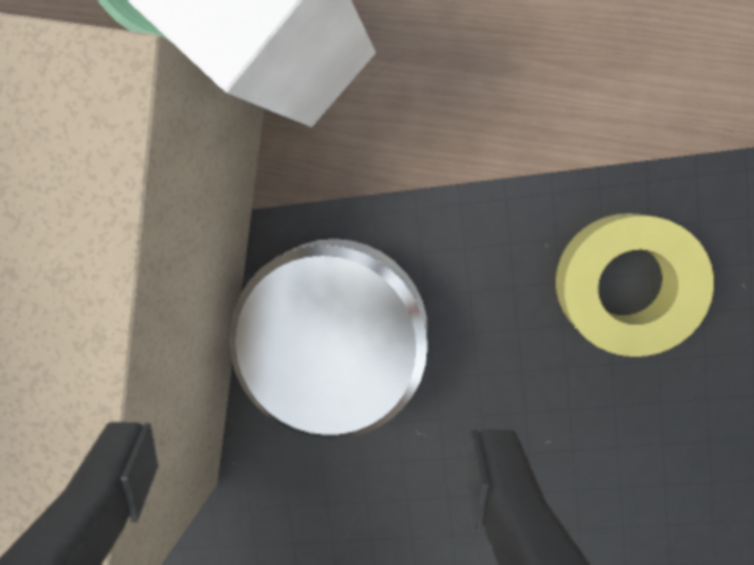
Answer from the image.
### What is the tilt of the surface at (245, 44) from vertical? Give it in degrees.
90°

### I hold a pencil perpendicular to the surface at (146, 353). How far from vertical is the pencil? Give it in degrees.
90°

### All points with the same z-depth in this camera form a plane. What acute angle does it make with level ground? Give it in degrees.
11°

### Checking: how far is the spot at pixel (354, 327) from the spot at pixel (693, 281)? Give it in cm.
14 centimetres

